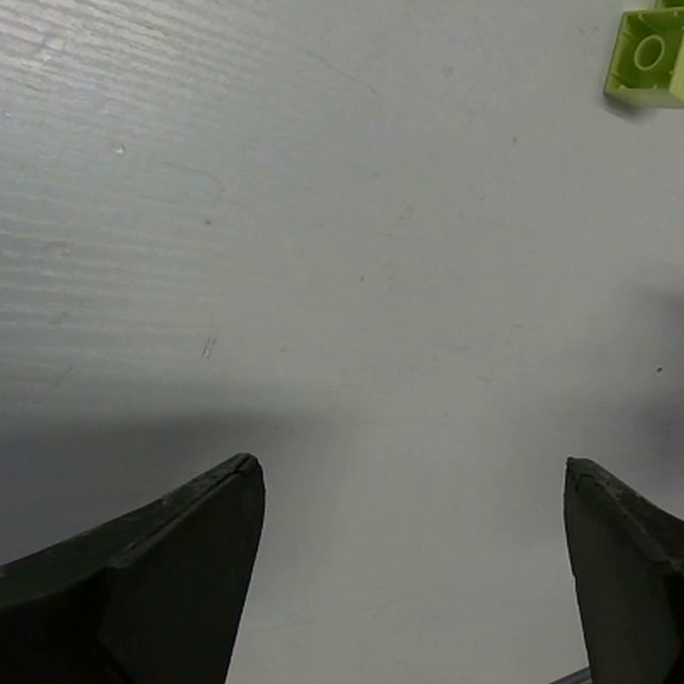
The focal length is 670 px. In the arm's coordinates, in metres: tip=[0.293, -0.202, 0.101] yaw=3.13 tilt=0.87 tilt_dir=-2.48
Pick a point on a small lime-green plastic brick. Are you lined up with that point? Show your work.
Small lime-green plastic brick: at (676, 46)
Spot straight below the gripper: (232, 373)
Error right in the picture ≈ 0.179 m
Error up in the picture ≈ 0.101 m
Picture right, in the arm's axes = (cos(yaw), sin(yaw)) = (cos(3.13), sin(3.13)) = (-1.000, 0.012)
Picture up, in the arm's axes = (-sin(yaw), cos(yaw)) = (-0.012, -1.000)
Move = error right · picture right + error up · picture up = 0.179 · (-1.000, 0.012) + 0.101 · (-0.012, -1.000) = (-0.180, -0.099) m
Target = tip + move = (0.293, -0.202) + (-0.180, -0.099) = (0.113, -0.301) m
Distance to move = √((-0.180)² + (-0.099)²) = 0.205 m
Lined up (within 0.02 m)? 0.205 ≥ 0.02, so no
